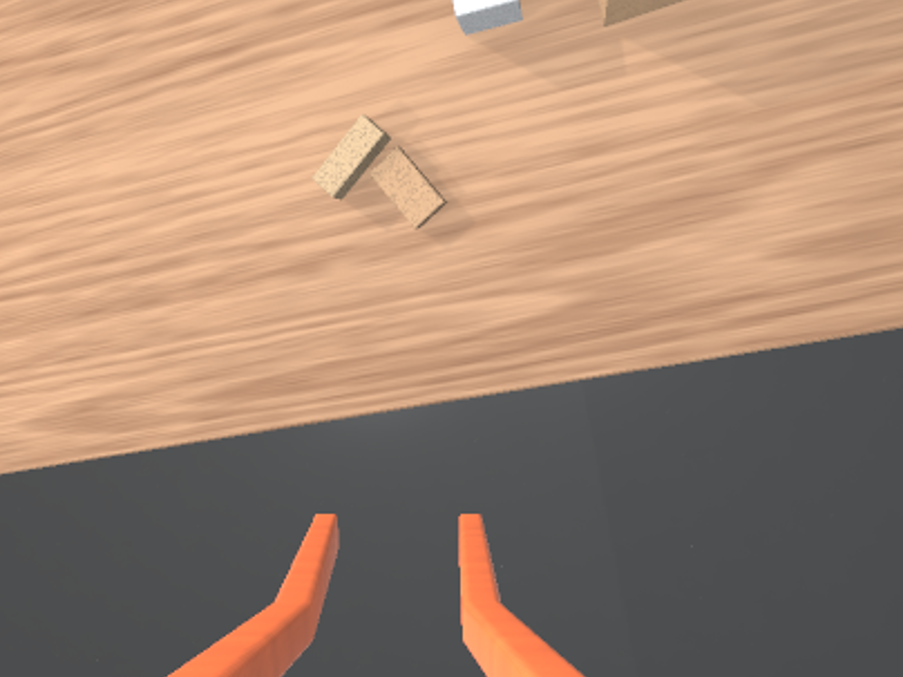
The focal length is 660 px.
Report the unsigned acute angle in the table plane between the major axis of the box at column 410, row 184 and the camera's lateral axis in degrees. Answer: 49
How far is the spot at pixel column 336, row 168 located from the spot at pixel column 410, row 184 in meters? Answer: 0.052
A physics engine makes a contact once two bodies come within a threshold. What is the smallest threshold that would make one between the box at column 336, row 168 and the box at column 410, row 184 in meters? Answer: 0.006
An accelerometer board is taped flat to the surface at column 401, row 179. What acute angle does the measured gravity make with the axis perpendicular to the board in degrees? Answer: 0
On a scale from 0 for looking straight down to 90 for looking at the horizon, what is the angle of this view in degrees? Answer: 13
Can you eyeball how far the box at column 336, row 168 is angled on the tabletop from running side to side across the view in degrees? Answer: 48
